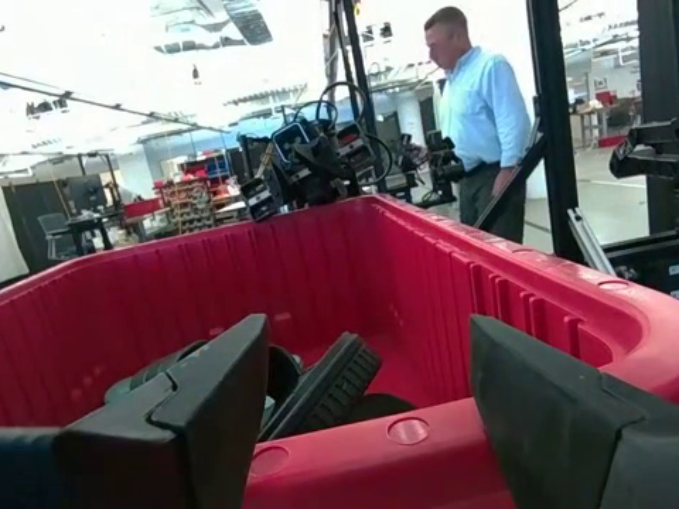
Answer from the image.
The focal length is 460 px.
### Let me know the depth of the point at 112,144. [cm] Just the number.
633.3

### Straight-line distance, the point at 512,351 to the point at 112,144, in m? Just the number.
7.189

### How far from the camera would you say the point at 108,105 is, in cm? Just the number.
611.1

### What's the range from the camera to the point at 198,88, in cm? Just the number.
621.3

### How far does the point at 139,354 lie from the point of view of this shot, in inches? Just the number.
24.2

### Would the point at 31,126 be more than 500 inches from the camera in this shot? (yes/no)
no

